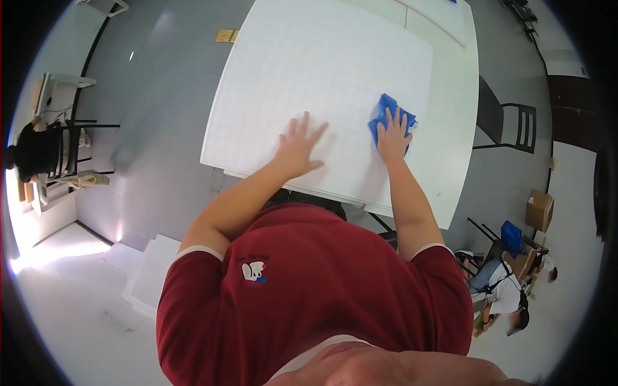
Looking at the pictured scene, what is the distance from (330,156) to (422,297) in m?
0.40

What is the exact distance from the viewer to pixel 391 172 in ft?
1.47

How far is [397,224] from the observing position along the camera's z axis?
37.6cm

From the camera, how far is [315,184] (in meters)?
0.52

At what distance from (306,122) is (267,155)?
12.7 centimetres

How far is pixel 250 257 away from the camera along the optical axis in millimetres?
198

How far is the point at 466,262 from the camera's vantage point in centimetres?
136.9

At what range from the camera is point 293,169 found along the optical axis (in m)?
0.39

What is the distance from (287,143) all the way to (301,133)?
0.131 ft

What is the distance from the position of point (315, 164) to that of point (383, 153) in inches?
6.95

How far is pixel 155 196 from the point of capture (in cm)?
103.9

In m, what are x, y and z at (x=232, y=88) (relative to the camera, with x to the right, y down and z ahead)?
(-0.190, -0.262, 0.429)

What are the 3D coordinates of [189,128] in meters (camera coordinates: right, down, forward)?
(-0.684, -0.368, 0.960)

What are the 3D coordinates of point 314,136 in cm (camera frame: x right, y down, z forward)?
(1.6, -11.9, 41.5)

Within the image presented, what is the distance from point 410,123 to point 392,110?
0.06 metres

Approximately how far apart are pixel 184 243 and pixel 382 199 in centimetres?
50.2

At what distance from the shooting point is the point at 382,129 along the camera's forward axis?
0.46 meters

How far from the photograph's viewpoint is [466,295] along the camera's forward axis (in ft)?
0.52

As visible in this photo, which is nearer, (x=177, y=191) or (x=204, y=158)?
(x=204, y=158)
